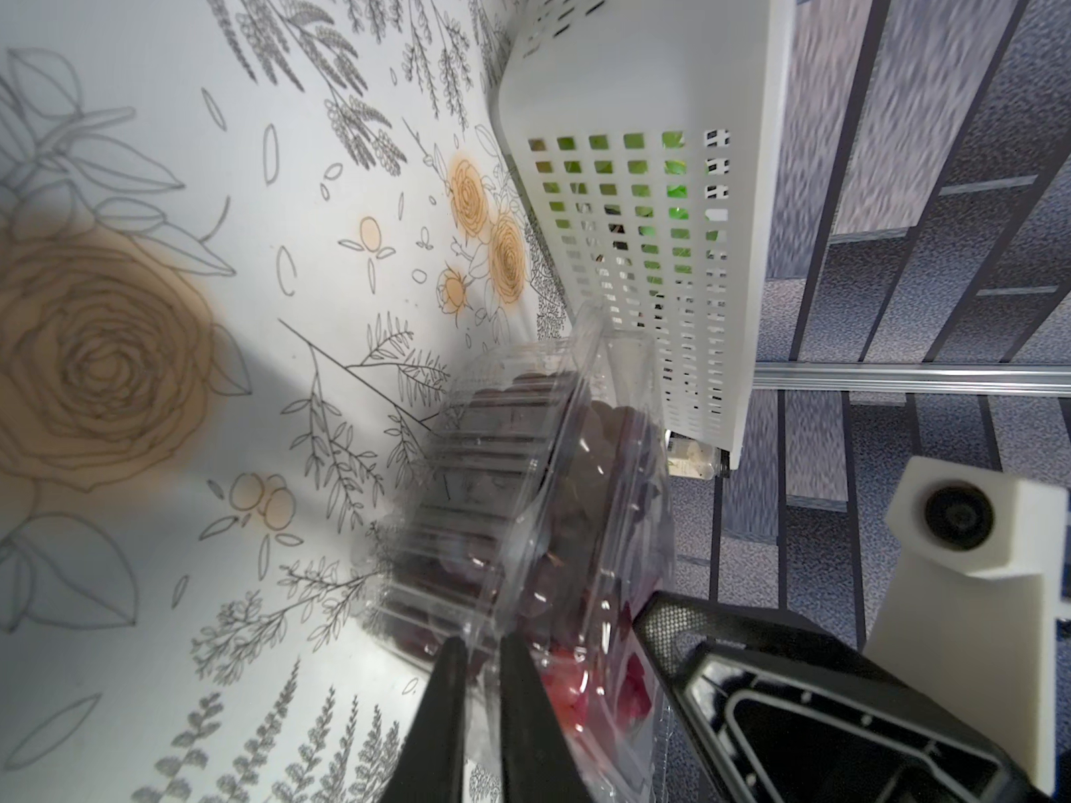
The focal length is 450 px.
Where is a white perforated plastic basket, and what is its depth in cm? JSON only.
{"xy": [641, 98], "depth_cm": 15.1}
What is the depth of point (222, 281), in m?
0.096
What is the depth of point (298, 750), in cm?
12.0
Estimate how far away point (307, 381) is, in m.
0.117
